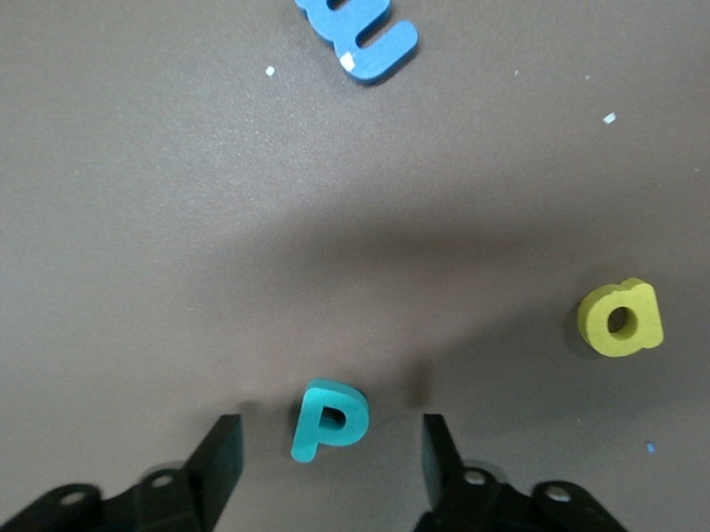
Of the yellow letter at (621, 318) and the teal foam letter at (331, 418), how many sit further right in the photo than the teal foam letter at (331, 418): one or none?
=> One.
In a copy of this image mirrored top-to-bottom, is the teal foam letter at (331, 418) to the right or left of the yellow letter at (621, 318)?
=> Left.
